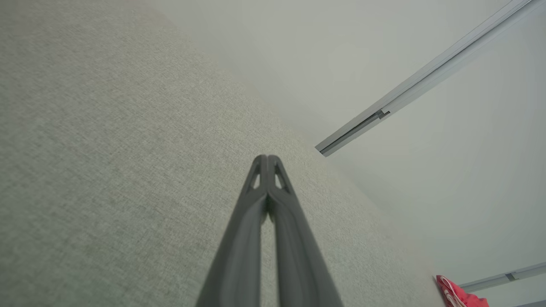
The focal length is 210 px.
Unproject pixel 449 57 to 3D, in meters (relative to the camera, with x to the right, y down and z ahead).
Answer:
(0.488, -0.246, 0.560)

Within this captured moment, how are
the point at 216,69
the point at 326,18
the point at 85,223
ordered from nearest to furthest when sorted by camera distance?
the point at 85,223
the point at 216,69
the point at 326,18

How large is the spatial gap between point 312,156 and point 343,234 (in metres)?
0.15

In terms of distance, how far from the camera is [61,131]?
0.14 meters

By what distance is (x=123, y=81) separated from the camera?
0.20m

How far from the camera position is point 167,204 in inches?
6.16

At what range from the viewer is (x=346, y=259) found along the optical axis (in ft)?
0.86

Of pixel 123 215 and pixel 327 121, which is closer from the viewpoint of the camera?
pixel 123 215

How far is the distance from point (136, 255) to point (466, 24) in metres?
0.80

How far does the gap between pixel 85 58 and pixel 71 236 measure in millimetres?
161

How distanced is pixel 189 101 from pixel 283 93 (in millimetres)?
491

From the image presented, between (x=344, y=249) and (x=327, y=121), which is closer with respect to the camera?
(x=344, y=249)

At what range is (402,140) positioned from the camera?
70.8 centimetres

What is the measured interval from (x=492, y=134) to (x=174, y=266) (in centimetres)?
92.3

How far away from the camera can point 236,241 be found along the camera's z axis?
0.198 feet

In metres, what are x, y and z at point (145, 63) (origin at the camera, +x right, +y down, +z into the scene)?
(-0.145, -0.095, 0.234)

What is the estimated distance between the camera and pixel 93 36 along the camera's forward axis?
0.21 metres

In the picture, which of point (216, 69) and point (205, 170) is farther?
point (216, 69)

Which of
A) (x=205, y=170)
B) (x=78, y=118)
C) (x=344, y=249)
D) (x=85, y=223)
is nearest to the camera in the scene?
(x=85, y=223)

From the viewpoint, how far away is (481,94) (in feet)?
1.94

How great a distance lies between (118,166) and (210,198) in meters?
0.07

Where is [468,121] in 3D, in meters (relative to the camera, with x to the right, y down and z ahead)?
(0.613, -0.077, 0.635)

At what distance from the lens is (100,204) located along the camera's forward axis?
0.13m
